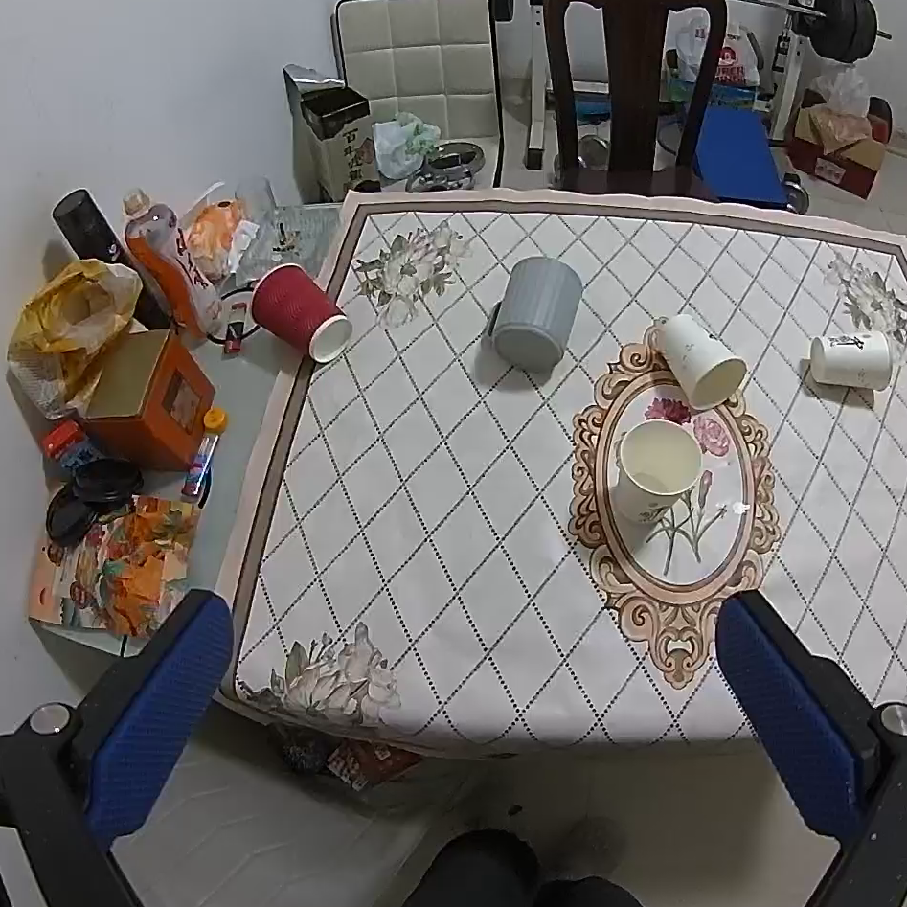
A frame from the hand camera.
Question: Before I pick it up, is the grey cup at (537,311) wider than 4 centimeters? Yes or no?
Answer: yes

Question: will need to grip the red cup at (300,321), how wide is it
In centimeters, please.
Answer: That'd be about 7.6 centimeters.

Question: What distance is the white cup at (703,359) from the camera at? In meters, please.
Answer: I'd say 0.558 meters.

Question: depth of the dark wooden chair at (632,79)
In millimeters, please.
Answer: That's 1157 millimeters.

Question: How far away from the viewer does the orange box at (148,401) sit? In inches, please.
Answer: It's about 21.1 inches away.

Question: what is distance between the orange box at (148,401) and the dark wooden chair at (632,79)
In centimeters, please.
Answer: roughly 121.2 centimeters

